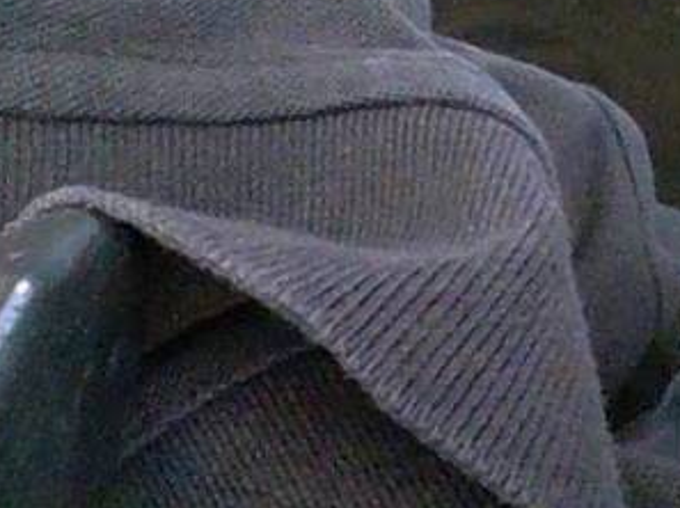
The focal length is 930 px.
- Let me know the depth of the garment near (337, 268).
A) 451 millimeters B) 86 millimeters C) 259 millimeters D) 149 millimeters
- B
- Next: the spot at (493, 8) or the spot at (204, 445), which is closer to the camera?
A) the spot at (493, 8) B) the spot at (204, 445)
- B
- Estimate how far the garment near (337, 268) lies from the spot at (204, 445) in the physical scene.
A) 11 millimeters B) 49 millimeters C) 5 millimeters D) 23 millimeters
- D
